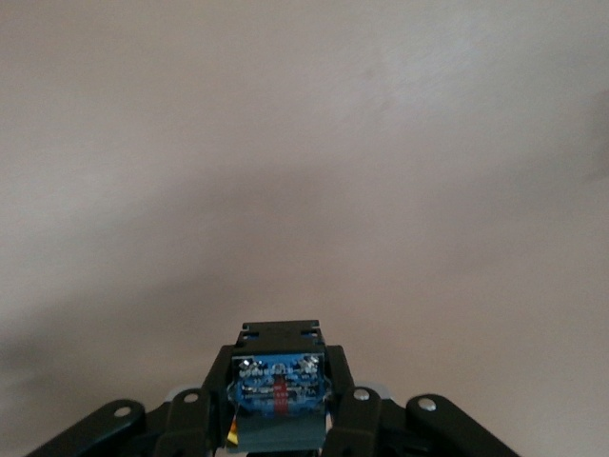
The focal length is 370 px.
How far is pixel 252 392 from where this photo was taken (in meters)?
0.125

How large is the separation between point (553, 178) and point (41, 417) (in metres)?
0.606

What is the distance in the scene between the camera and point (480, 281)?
377 millimetres

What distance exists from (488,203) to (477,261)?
0.196ft

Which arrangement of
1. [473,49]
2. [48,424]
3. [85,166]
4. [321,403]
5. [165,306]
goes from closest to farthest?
[321,403]
[473,49]
[85,166]
[165,306]
[48,424]

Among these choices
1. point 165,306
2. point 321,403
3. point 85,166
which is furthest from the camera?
point 165,306

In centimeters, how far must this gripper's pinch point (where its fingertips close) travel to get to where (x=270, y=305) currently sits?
22.3

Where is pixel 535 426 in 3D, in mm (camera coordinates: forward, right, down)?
(422, 264, 227)

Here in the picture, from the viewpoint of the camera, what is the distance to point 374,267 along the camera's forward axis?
1.225ft

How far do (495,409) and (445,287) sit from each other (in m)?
0.168

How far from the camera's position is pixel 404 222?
362mm

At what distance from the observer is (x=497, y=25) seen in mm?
316

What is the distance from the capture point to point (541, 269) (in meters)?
0.373

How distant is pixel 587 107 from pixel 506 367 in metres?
0.276

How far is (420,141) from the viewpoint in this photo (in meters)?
0.342

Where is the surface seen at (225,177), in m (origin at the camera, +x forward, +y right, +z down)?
(0.352, -0.078, -0.050)

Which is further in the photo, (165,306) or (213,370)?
(165,306)

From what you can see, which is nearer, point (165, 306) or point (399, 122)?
point (399, 122)

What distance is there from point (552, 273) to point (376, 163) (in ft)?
0.712

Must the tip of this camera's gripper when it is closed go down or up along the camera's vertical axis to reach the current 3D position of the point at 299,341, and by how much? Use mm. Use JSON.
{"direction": "up", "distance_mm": 19}

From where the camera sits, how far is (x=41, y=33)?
1.053ft

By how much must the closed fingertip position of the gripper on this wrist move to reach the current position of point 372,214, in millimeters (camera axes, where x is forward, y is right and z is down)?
(196, 75, -75)

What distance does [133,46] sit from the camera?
0.323 metres

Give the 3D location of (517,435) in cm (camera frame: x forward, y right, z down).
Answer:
(42.5, 24.5, 24.0)

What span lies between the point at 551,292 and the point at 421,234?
0.155 m

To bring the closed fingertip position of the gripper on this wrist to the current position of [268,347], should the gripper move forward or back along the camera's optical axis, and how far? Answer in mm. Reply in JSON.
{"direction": "back", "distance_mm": 35}

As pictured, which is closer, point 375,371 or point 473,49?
point 473,49
